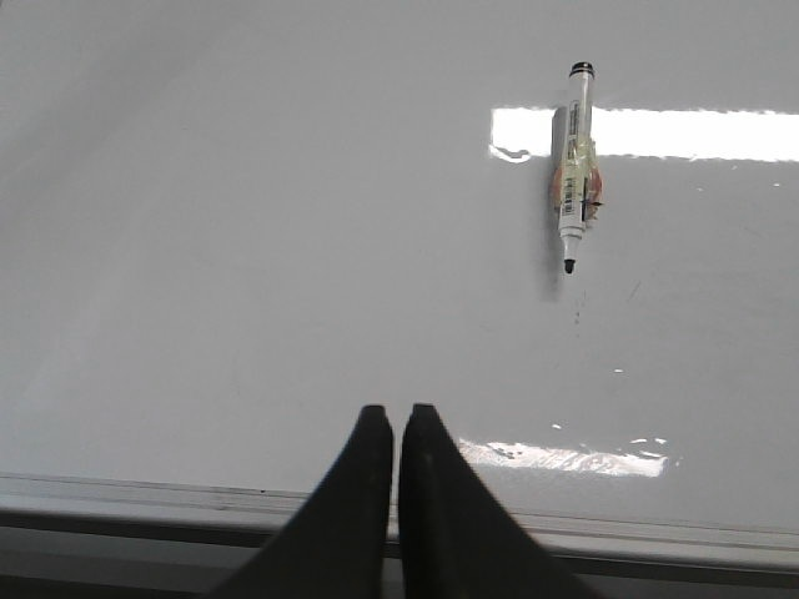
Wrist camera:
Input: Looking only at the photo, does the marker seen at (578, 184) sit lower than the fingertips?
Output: No.
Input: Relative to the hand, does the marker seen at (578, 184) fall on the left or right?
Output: I'd say right.
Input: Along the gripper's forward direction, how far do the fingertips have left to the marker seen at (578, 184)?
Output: 25.6 centimetres or so.
